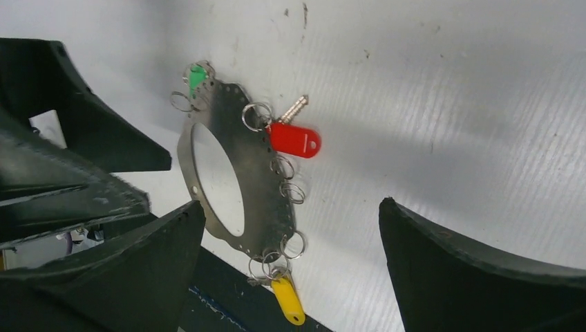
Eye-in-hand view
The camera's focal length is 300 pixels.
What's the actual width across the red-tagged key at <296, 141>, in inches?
0.8 inches

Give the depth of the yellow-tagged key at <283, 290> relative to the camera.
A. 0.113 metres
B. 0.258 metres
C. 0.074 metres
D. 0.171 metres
B. 0.258 metres

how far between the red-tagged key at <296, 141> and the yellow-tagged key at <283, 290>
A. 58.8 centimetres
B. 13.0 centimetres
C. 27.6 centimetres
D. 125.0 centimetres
B. 13.0 centimetres

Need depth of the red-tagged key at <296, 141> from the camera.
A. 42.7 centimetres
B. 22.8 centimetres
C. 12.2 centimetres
B. 22.8 centimetres

